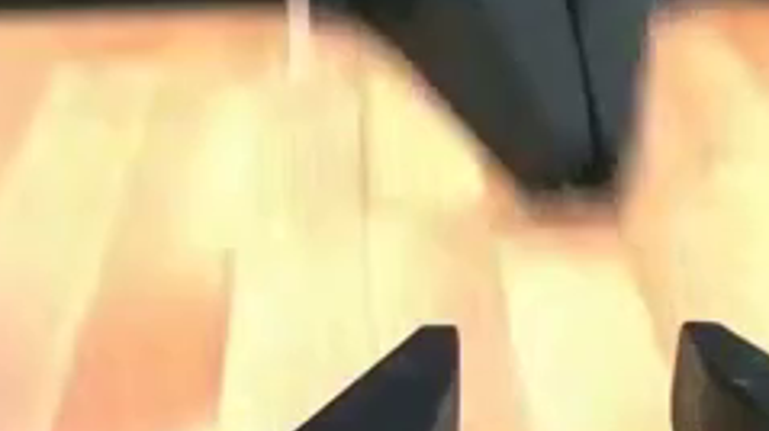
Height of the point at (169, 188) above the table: 0.000 meters
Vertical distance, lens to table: 0.234 meters
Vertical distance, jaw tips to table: 0.157 meters
